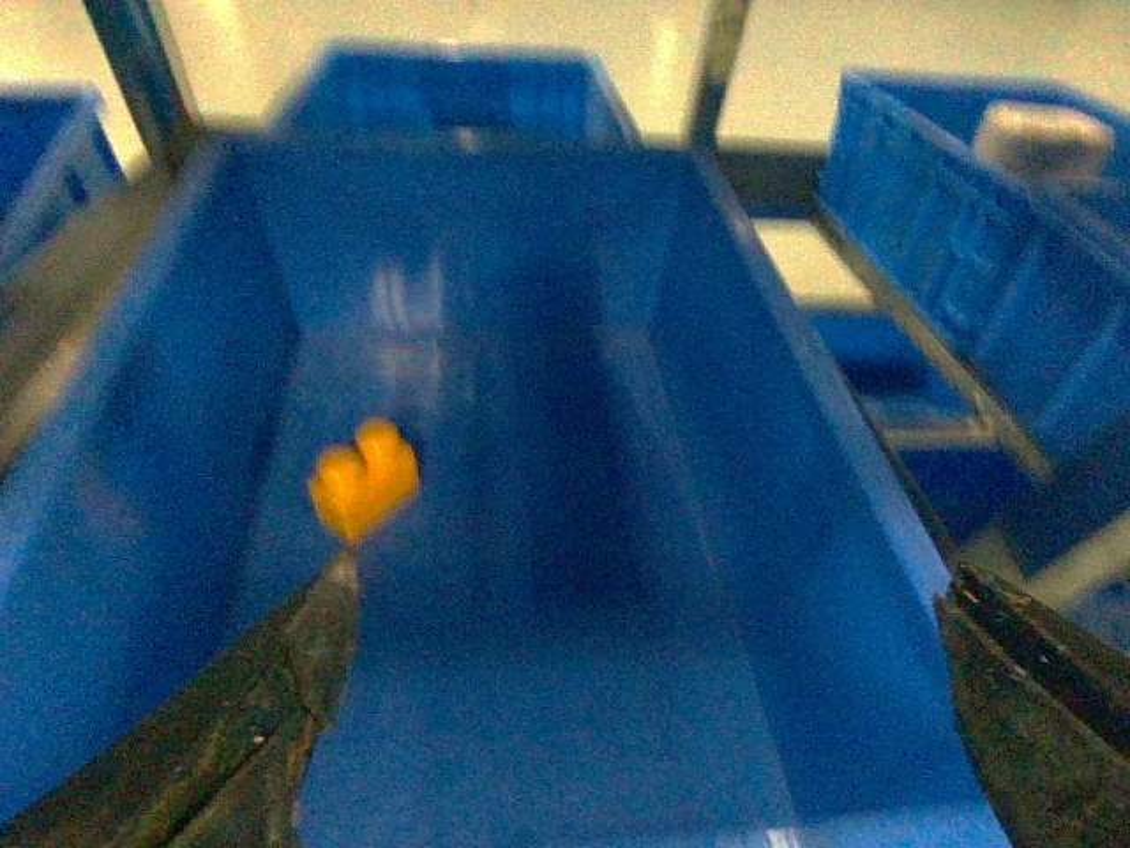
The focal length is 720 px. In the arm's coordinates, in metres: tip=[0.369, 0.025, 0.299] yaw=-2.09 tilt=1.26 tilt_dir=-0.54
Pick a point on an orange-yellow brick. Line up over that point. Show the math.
Orange-yellow brick: at (366, 479)
Going straight down, the gripper lands: below the image
Error right in the image ≈ -0.138 m
Error up in the image ≈ 0.251 m
Image right, in the arm's axes = (cos(yaw), sin(yaw)) = (cos(-2.09), sin(-2.09)) = (-0.496, -0.868)
Image up, in the arm's axes = (-sin(yaw), cos(yaw)) = (0.868, -0.496)
Move = error right · image right + error up · image up = -0.138 · (-0.496, -0.868) + 0.251 · (0.868, -0.496) = (0.286, -0.005) m
New position = tip + move = (0.369, 0.025) + (0.286, -0.005) = (0.655, 0.020) m
Distance to move = √(0.286² + (-0.005)²) = 0.286 m
Lined up before the move (within 0.02 m)? 0.286 ≥ 0.02, so no
